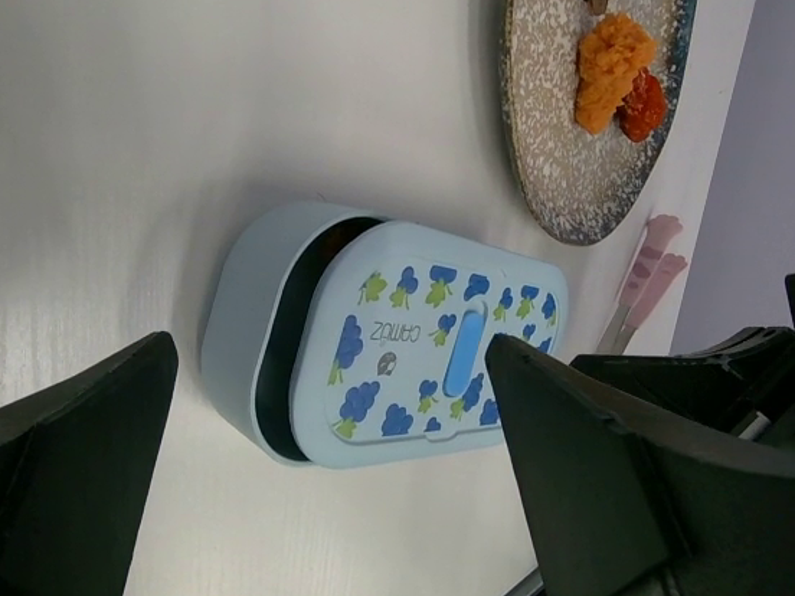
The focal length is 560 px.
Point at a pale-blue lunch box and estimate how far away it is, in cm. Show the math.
Pixel: (355, 321)
Edge pixels: (349, 467), (410, 223)
Apparent span = sqrt((410 - 349)**2 + (467 - 223)**2) = 252 px
Actual span ~ 9.8 cm
Depth = focal length * actual span / apparent span = 560 * 9.8 / 252 = 21.8 cm
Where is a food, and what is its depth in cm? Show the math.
Pixel: (617, 49)
Edge pixels: (579, 54), (632, 90)
Apparent span = sqrt((632 - 579)**2 + (90 - 54)**2) = 64 px
Actual span ~ 4.0 cm
Depth = focal length * actual span / apparent span = 560 * 4.0 / 64 = 35.0 cm
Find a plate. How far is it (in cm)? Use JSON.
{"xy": [581, 179], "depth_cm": 39.6}
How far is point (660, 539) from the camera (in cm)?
7.4
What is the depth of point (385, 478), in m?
0.327
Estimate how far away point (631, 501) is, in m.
0.081
